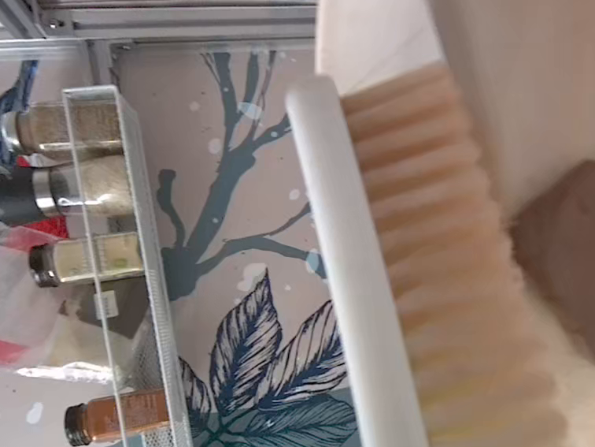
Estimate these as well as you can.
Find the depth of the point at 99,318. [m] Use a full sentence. The point at 99,318 sits 0.634 m from the camera.
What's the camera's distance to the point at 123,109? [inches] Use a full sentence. The distance from the camera to the point at 123,109 is 25.7 in.
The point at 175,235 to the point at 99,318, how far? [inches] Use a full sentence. The 3D distance between the point at 175,235 and the point at 99,318 comes to 5.7 in.
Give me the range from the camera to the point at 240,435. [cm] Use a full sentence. The distance from the camera to the point at 240,435 is 70.6 cm.
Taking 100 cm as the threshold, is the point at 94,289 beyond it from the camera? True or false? false
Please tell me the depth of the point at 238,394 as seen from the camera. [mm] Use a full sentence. The z-distance from the camera to the point at 238,394 is 714 mm.
